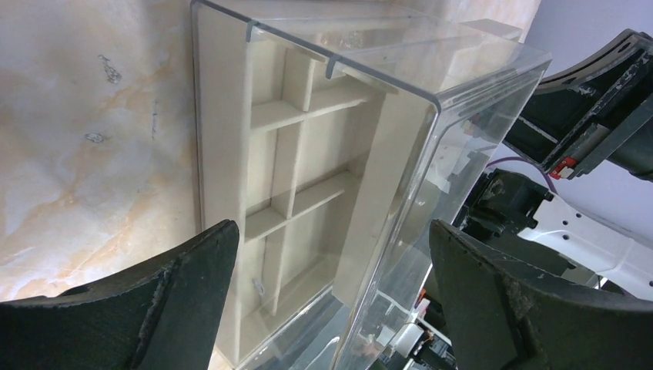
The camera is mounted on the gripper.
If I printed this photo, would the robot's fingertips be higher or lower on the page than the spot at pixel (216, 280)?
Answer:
higher
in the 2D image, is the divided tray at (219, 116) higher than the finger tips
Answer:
yes
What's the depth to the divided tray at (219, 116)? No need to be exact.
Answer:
about 5 in
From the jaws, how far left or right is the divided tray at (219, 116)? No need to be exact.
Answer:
2 in left
